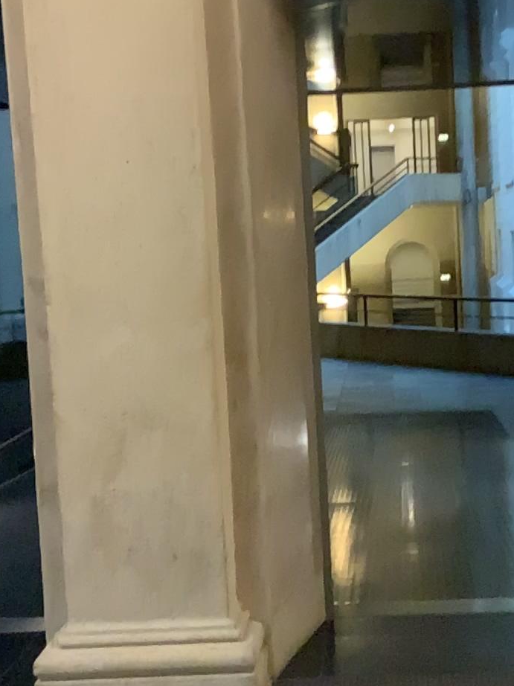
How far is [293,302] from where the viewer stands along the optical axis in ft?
14.6

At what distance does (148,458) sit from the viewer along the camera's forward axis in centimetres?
391

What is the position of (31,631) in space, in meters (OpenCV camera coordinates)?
(-0.84, 1.08, 4.58)

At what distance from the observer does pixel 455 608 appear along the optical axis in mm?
4695

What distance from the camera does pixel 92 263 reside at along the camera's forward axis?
12.7ft

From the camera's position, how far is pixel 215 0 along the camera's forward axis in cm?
388

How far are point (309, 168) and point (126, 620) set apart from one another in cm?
178

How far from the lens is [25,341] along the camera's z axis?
4.07m

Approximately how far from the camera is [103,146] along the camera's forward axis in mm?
3809

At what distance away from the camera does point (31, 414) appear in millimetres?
4146

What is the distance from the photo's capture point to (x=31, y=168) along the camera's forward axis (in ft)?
12.7

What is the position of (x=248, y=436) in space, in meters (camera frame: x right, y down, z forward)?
(-0.03, 0.32, 4.08)

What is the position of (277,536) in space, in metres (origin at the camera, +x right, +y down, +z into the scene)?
(0.07, 0.69, 4.29)
